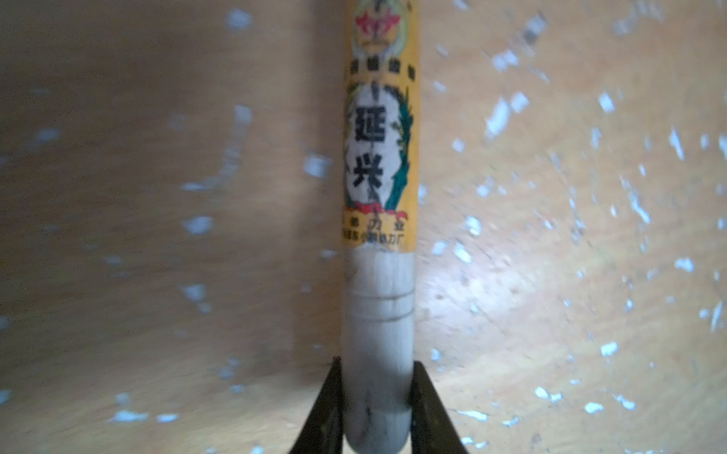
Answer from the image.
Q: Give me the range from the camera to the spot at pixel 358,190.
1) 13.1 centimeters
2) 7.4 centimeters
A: 2
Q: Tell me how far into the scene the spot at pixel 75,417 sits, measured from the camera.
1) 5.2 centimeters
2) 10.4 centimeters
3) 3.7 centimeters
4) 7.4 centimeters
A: 2
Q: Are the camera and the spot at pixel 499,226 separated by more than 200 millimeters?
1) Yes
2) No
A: 2
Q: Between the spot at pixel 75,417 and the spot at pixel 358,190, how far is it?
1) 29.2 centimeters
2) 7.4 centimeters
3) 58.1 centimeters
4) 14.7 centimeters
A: 4
